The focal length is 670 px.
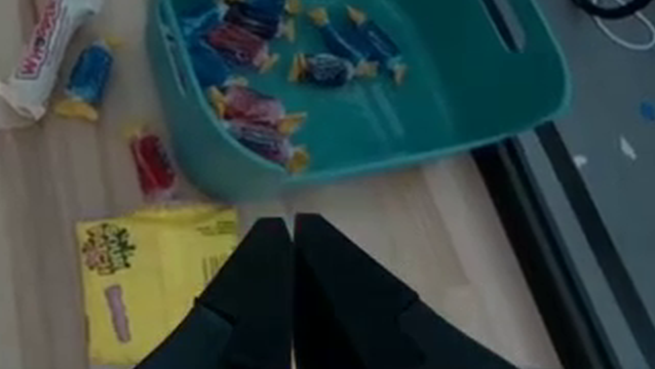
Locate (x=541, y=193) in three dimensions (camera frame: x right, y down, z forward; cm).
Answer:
(11.8, 0.4, 40.7)

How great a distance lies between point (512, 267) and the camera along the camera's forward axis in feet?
1.333

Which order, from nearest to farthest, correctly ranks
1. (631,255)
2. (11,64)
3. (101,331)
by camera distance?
(101,331) < (11,64) < (631,255)

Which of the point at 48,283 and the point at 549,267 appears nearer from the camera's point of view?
the point at 48,283

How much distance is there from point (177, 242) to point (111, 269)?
33mm

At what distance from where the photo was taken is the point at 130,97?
0.336 m

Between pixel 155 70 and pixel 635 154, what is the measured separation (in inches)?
66.75

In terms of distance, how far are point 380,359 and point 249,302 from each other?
0.057 ft

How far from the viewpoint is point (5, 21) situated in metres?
0.319

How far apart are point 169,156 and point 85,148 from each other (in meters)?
0.042

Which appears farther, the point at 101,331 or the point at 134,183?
the point at 134,183

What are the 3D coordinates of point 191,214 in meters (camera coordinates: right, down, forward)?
(-0.065, 0.014, 0.315)

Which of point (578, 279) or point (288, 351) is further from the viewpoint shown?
point (578, 279)

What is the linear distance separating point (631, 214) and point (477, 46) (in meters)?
1.456

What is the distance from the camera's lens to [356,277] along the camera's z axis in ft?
0.277

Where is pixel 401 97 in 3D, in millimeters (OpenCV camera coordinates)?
(42, -53, 411)

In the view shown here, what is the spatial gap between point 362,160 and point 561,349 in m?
0.147

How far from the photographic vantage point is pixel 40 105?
0.300 meters

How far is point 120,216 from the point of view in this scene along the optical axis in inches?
12.07

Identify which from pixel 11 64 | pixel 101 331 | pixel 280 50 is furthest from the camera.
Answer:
pixel 280 50

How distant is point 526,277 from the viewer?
1.334ft

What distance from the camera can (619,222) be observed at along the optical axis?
5.529ft

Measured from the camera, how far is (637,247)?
5.505 feet
